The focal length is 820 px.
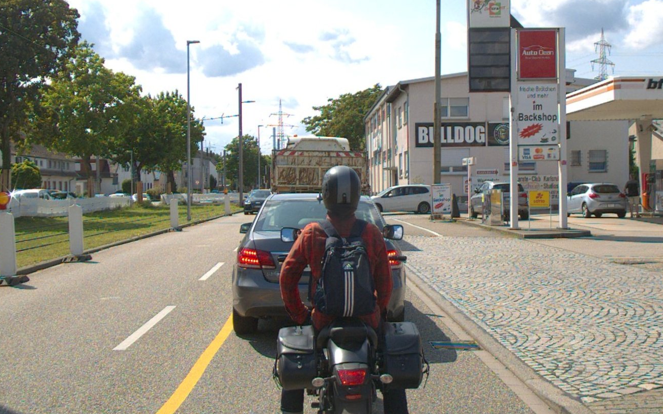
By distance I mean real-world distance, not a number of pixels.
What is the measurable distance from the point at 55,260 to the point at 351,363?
1474 cm

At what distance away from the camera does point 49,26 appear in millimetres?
41737

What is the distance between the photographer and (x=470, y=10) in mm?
25267

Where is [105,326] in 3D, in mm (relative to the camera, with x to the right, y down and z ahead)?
(-2574, 1294, 9384)

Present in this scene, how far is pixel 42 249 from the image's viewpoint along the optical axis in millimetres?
22186

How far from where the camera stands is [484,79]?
25.6 metres

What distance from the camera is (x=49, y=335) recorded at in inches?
351

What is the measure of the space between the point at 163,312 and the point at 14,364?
3.06 metres

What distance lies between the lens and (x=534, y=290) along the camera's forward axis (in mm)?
11820

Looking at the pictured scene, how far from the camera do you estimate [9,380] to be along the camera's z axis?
6.74 metres

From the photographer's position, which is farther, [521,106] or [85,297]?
[521,106]

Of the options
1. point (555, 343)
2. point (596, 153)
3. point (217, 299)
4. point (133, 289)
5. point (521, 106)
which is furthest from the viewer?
point (596, 153)

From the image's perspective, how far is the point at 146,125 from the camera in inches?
2815

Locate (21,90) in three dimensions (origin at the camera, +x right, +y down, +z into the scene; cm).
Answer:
(-1571, -560, 4159)

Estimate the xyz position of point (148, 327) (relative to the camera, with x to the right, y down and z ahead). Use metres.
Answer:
(-2.05, 1.28, 9.23)

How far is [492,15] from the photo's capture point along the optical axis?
25.4 meters

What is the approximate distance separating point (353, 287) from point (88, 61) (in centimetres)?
5715

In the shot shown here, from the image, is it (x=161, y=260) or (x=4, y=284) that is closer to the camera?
(x=4, y=284)

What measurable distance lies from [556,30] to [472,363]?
20.1 metres

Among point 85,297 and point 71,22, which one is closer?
point 85,297

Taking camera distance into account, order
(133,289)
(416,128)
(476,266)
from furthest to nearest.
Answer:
(416,128) → (476,266) → (133,289)

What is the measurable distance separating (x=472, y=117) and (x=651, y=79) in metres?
21.4

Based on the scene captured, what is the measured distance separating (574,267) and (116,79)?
47618 mm
